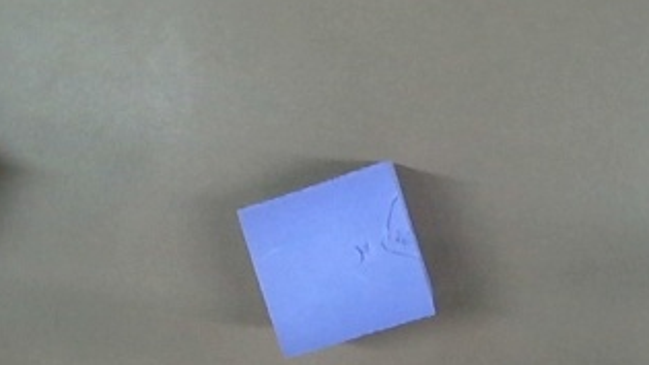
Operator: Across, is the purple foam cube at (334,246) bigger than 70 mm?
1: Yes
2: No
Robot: 2: No
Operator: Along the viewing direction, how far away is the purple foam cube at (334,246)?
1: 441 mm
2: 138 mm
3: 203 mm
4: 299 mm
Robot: 4: 299 mm
